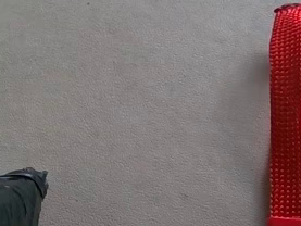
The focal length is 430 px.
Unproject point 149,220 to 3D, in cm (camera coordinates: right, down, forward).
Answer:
(0.0, 2.6, 10.1)

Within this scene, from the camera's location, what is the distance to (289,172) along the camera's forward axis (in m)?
0.10

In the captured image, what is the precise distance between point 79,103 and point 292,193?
0.197ft

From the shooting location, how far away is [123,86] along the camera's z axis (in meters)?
0.12

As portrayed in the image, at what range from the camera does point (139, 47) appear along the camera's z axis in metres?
0.13

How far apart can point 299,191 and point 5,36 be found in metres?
0.10

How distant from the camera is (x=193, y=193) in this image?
0.341 feet

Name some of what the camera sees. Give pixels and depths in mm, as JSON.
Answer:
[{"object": "keychain", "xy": [290, 161], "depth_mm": 102}]

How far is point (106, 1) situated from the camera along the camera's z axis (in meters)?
0.14

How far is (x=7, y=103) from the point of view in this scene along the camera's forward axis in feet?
0.40

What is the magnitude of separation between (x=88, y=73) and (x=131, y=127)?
22 mm

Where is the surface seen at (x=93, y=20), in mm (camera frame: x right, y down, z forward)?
(-17, -28, 134)

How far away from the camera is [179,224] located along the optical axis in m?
0.10

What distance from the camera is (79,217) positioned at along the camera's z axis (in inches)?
4.05
